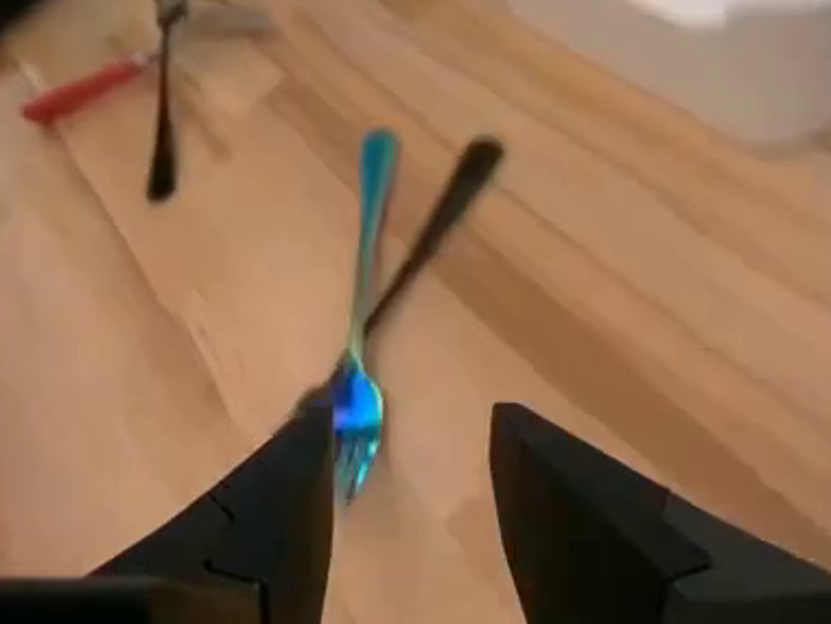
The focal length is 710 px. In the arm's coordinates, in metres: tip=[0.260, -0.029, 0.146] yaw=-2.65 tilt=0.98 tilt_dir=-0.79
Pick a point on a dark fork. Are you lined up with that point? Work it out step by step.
Dark fork: at (423, 250)
Where the gripper would land if it went straight down: (573, 599)
Error right in the image ≈ -0.043 m
Error up in the image ≈ 0.151 m
Image right, in the arm's axes = (cos(yaw), sin(yaw)) = (cos(-2.65), sin(-2.65)) = (-0.882, -0.472)
Image up, in the arm's axes = (-sin(yaw), cos(yaw)) = (0.472, -0.882)
Move = error right × image right + error up × image up = -0.043 × (-0.882, -0.472) + 0.151 × (0.472, -0.882) = (0.109, -0.113) m
Goal = tip + move = (0.260, -0.029) + (0.109, -0.113) = (0.369, -0.142) m
Length of the move = √(0.109² + (-0.113)²) = 0.157 m
Lined up (within 0.02 m)? 0.157 ≥ 0.02, so no
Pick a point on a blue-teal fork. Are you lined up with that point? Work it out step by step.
Blue-teal fork: at (364, 285)
Where the gripper would land if it went straight down: (573, 599)
Error right in the image ≈ -0.071 m
Error up in the image ≈ 0.138 m
Image right, in the arm's axes = (cos(yaw), sin(yaw)) = (cos(-2.65), sin(-2.65)) = (-0.882, -0.472)
Image up, in the arm's axes = (-sin(yaw), cos(yaw)) = (0.472, -0.882)
Move = error right × image right + error up × image up = -0.071 × (-0.882, -0.472) + 0.138 × (0.472, -0.882) = (0.128, -0.088) m
Goal = tip + move = (0.260, -0.029) + (0.128, -0.088) = (0.388, -0.117) m
Length of the move = √(0.128² + (-0.088)²) = 0.155 m
Lined up (within 0.02 m)? 0.155 ≥ 0.02, so no
